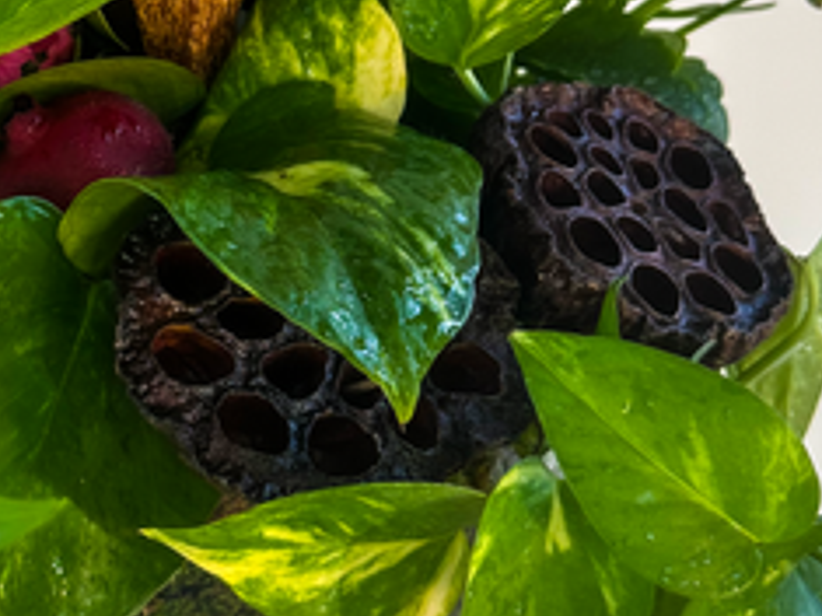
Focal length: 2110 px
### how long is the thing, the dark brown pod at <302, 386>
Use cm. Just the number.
8.3

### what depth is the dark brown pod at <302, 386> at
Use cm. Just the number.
42.1

